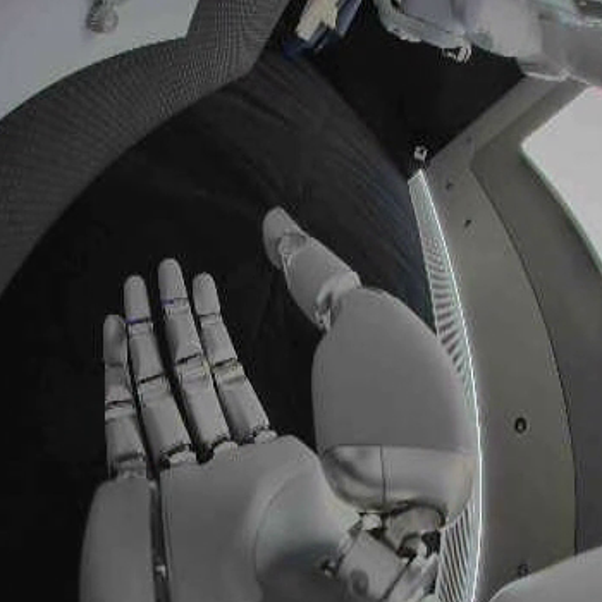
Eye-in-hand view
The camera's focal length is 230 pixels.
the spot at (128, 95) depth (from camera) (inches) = 7.0
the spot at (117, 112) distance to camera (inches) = 7.0
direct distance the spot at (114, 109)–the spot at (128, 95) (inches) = 0.9
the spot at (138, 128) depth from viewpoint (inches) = 9.3
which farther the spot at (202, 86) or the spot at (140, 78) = spot at (202, 86)
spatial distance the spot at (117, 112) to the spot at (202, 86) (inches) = 8.4
